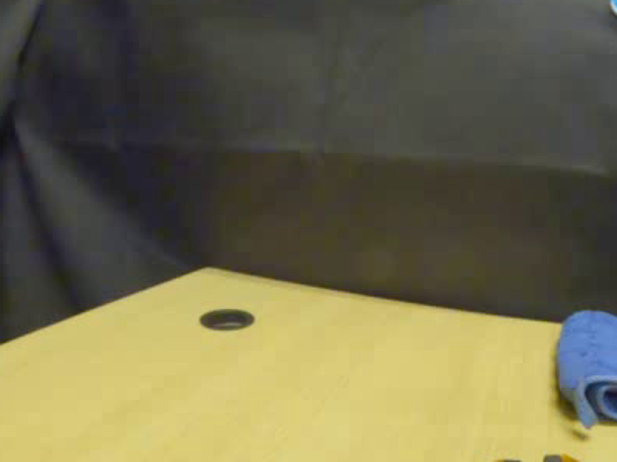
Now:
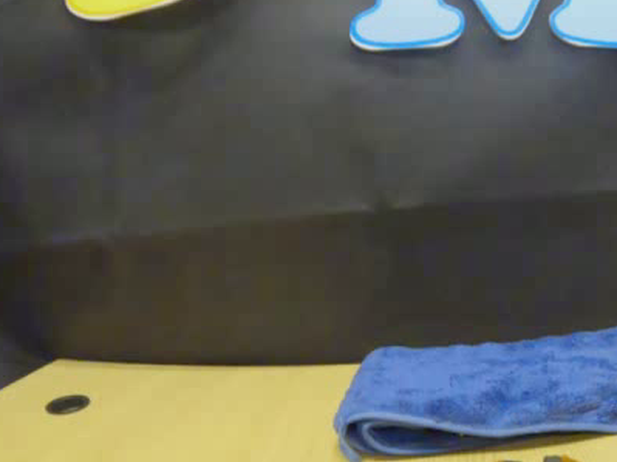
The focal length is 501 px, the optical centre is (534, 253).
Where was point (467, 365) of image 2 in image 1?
out of view
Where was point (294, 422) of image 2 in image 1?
[498, 373]
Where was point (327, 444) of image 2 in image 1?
[542, 400]
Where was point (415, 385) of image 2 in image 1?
out of view
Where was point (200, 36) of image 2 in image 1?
out of view
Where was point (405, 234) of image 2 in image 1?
out of view
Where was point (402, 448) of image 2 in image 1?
out of view
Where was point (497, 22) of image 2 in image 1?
out of view
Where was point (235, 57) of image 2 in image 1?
[486, 1]
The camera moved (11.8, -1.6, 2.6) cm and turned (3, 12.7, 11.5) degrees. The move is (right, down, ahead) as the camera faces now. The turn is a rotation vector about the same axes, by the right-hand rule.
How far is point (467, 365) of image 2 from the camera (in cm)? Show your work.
Same point in image 1: out of view, so can't triangulate
Depth ≈ 48.0 cm
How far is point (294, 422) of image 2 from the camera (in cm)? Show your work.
Same point in image 1: (498, 373)
Lens distortion: too large to triangulate
Depth ≈ 39.9 cm
